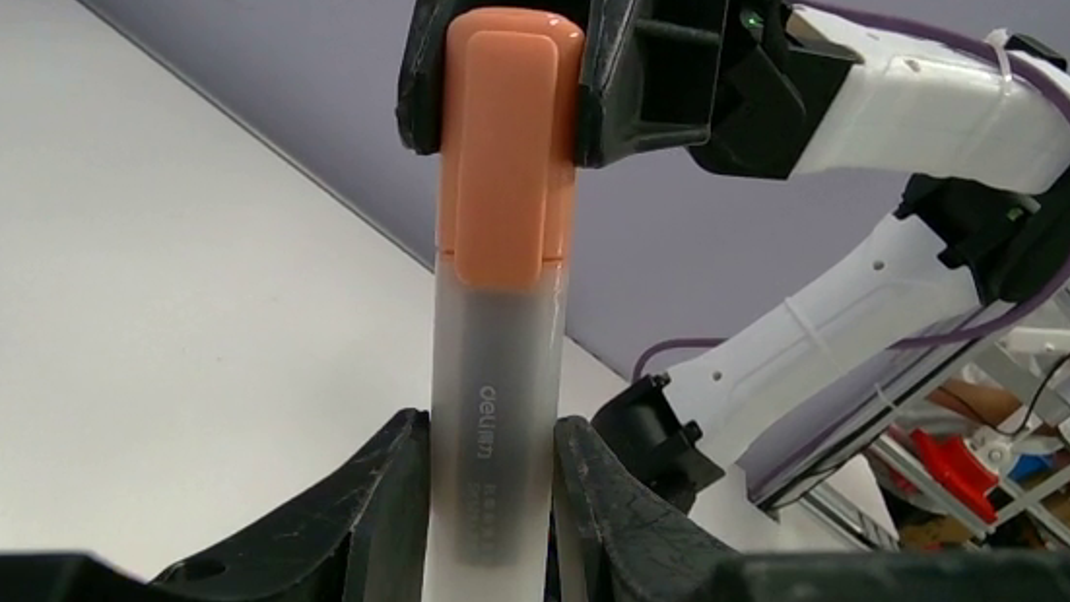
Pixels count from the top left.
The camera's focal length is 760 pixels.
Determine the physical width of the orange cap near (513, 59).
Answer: about 2.2 cm
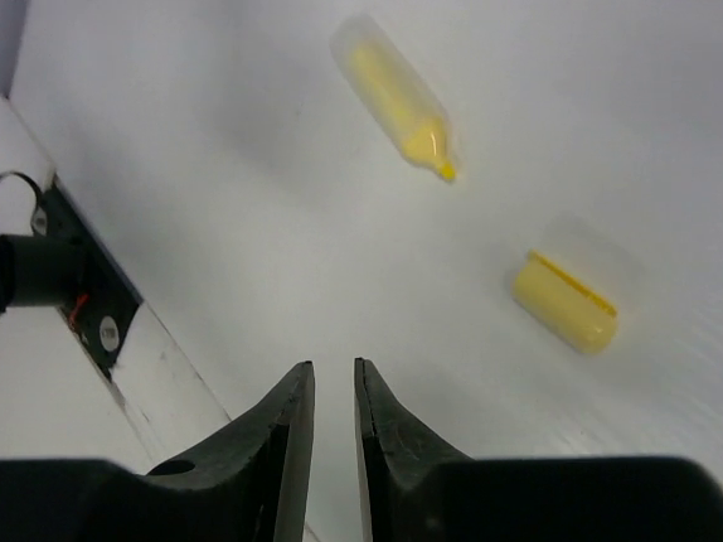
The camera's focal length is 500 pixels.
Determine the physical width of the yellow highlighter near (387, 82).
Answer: about 2.9 cm
